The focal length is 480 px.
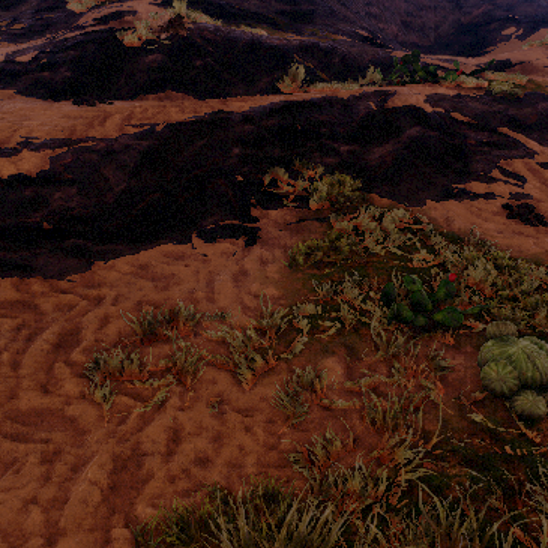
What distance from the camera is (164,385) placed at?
2949 millimetres

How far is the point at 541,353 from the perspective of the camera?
8.79ft

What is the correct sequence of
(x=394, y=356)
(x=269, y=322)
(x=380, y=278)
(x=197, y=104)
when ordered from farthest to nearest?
1. (x=197, y=104)
2. (x=380, y=278)
3. (x=269, y=322)
4. (x=394, y=356)

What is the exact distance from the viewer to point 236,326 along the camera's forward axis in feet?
11.3

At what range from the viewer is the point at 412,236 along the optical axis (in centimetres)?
449

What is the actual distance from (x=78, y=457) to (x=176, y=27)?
720cm

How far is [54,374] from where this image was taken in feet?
10.2

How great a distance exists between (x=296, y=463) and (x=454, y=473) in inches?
27.4

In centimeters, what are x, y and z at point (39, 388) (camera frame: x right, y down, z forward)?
(-141, 67, 299)

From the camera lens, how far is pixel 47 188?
480cm

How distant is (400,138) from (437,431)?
14.6ft

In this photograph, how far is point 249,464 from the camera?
2.37 meters

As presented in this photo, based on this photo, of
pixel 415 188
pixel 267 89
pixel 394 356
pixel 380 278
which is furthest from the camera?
pixel 267 89

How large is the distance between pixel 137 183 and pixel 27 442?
3.00m

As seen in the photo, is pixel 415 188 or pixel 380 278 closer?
pixel 380 278

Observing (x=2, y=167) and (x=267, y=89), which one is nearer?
(x=2, y=167)

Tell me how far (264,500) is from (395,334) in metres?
1.32

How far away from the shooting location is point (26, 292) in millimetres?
4000

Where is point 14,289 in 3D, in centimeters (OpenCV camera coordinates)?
(-217, 11, 403)

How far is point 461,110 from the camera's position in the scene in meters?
6.64

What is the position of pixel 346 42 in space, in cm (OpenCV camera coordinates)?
(158, -508, 1000)

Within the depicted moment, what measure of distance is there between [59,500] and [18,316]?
1871 millimetres
